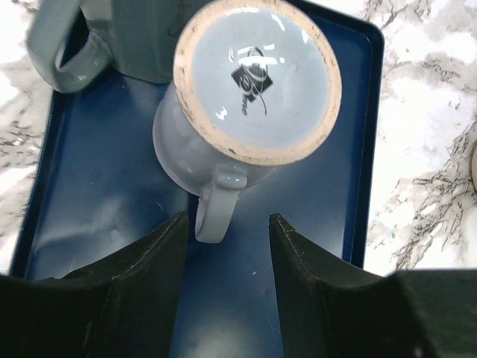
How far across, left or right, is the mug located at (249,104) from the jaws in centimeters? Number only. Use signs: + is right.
1.0
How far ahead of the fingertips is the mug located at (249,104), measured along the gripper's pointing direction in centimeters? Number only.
1.0
